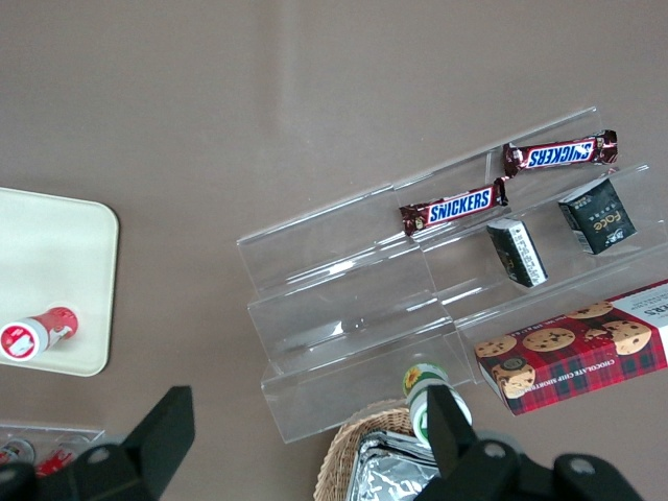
The range from the camera to the spot at (163, 363) is sixty-one centimetres.
The image puts the spot at (561, 336) at a depth of forty-two centimetres.
The depth of the spot at (104, 304) is sixty centimetres.
From the spot at (194, 189) to the spot at (409, 91) it is thirty-two centimetres.
The range from the camera to the spot at (373, 203) is fifty-seven centimetres.
